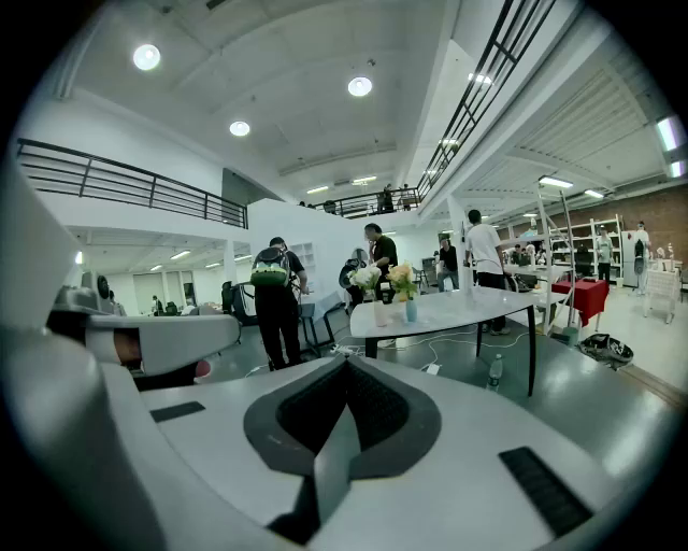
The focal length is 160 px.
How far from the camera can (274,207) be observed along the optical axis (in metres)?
4.423

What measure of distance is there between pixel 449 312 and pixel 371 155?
6839 millimetres

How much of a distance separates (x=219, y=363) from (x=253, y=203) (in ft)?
15.318

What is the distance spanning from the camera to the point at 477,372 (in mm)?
1098

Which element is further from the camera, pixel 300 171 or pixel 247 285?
pixel 300 171

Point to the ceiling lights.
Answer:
(359,86)

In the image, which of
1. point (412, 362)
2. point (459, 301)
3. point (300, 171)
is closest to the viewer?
point (459, 301)

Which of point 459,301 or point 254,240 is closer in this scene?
point 459,301

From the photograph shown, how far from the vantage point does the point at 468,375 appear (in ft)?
3.671

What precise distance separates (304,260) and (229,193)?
11.297 feet

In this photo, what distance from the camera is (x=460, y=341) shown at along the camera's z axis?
1683 millimetres

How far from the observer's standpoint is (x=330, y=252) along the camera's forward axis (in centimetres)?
435.9

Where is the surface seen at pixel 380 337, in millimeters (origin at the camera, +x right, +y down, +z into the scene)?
(147, 268, 700)

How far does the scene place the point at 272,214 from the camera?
14.457 ft

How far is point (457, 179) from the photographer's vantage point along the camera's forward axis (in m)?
2.566

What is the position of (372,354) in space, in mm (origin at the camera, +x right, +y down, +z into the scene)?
(124, 381, 756)

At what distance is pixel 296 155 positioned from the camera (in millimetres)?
5194

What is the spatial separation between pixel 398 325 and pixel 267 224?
4.849 metres
